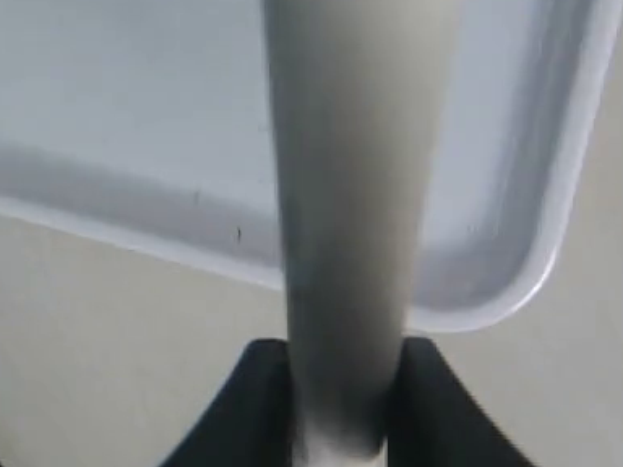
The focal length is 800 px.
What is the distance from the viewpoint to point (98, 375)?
0.867 ft

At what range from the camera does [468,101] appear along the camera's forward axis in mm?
203

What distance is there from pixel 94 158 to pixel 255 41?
0.063 metres

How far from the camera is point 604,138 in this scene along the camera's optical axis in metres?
0.197

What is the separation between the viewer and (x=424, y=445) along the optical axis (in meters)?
0.088

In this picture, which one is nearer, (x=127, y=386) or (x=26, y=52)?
(x=26, y=52)

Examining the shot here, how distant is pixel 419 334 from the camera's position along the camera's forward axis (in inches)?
8.95

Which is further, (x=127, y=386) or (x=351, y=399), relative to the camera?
(x=127, y=386)

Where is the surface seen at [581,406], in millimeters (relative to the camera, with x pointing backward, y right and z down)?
(-218, 73, 46)

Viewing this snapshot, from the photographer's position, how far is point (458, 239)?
21.4 cm

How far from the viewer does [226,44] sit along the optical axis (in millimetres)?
219

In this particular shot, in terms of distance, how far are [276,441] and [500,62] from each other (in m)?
0.133

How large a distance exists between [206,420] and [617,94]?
0.144 m

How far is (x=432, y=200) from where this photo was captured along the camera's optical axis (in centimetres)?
21.2

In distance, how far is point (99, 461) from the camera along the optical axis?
273 millimetres

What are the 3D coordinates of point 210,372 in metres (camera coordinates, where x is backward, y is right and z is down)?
(-0.251, -0.031, 0.042)

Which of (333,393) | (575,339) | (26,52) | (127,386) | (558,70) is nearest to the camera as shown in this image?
(333,393)

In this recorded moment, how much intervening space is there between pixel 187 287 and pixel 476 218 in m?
0.091

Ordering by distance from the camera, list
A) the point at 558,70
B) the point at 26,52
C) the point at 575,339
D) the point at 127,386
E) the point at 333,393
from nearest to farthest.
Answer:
the point at 333,393 < the point at 558,70 < the point at 575,339 < the point at 26,52 < the point at 127,386

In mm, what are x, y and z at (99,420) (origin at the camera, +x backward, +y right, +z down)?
(-269, -69, 61)

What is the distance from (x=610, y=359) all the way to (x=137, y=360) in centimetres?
14.1

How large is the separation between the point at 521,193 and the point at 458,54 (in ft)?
0.130

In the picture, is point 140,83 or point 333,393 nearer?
point 333,393
